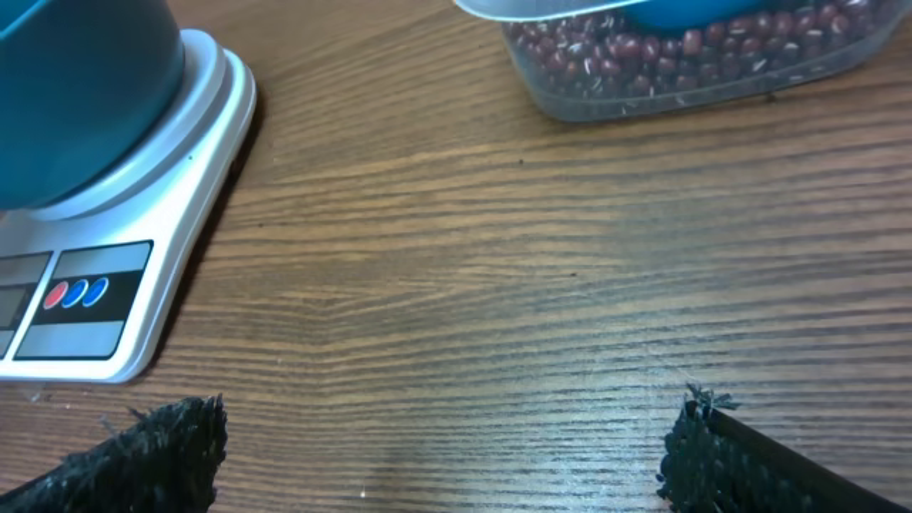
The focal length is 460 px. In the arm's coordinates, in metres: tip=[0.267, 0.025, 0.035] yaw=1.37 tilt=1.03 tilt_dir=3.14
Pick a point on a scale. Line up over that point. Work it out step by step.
Scale: at (96, 248)
Going straight down, the gripper lands at: (503, 461)
Offset right in the picture ≈ -0.196 m
Offset up in the picture ≈ 0.101 m
Picture right, in the arm's axes = (cos(yaw), sin(yaw)) = (cos(1.37), sin(1.37)) = (0.199, 0.980)
Picture up, in the arm's axes = (-sin(yaw), cos(yaw)) = (-0.980, 0.199)
Move = offset right · picture right + offset up · picture up = -0.196 · (0.199, 0.980) + 0.101 · (-0.980, 0.199) = (-0.138, -0.172) m
New position = tip + move = (0.267, 0.025) + (-0.138, -0.172) = (0.129, -0.147) m
Length of the move = √((-0.138)² + (-0.172)²) = 0.221 m
Lined up before the move (within 0.02 m)? 0.221 ≥ 0.02, so no
